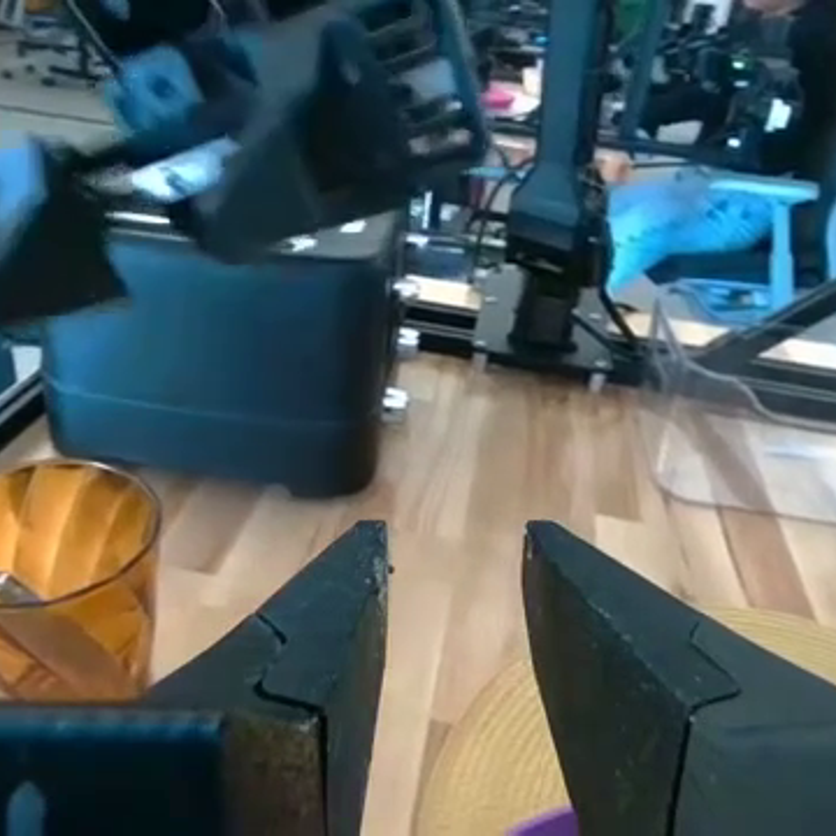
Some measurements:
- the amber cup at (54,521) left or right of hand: Left
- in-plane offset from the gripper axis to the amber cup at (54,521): Left: 16.7 cm; down: 10.3 cm
